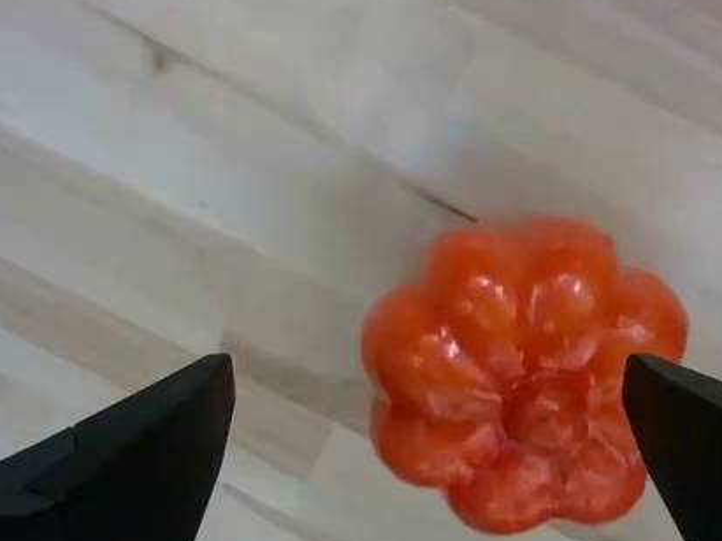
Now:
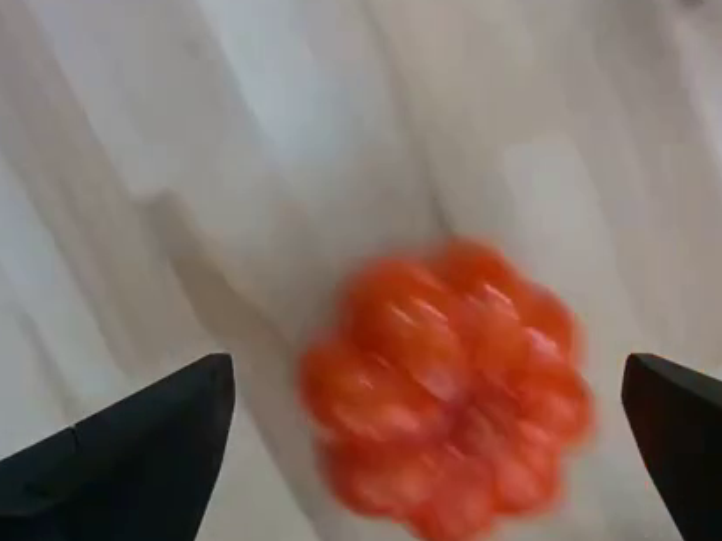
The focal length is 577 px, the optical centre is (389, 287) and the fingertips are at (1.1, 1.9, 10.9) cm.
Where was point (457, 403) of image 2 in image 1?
[521, 385]
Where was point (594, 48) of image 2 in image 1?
out of view
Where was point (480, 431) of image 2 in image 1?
[545, 420]
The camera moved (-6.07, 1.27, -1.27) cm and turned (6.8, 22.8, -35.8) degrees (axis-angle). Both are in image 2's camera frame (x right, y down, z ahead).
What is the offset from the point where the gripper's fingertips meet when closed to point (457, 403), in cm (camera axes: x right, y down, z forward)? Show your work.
Match in image 1: (521, 385)
Lens distortion: small
With the camera's turn undone = (521, 385) rotated by (-6.8, -22.8, 35.8) degrees = (195, 445)
Parallax in x = 195 − 457 = -262 px
Pixels from centre = 195 − 389 = -194 px
Depth = (focal length × move right − pixels from centre × move ahead) / parallax = (577 × (-6.07) − (-194) × (-1.27)) / (-262) = (-3502.39 − 246.38) / (-262) = -3748.77 / (-262) = 14.3 cm
Right of the camera = (x − centre x) × depth / focal length = (457 − 389) × 14.3 / 577 = 1.7 cm
Down from the camera = (y − centre y) × depth / focal length = (403 − 287) × 14.3 / 577 = 2.9 cm
From the fingertips = (right, down, depth) − fingertips = (1.7, 2.9, 14.3) − (1.1, 1.9, 10.9) = (0.6, 1.0, 3.4) cm
Between the fingers? no
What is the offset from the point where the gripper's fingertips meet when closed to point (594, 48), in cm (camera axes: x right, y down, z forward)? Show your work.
Match in image 1: out of view, so can't triangulate
Depth by eye ≈ 18.1 cm
Right of the camera = (x − centre x) × depth / focal length = (594 − 389) × 18.1 / 577 = 6.4 cm
Down from the camera = (y − centre y) × depth / focal length = (48 − 287) × 18.1 / 577 = -7.5 cm
From the fingertips = (right, down, depth) − fingertips = (6.4, -7.5, 18.1) − (1.1, 1.9, 10.9) = (5.3, -9.4, 7.2) cm
Between the fingers? no
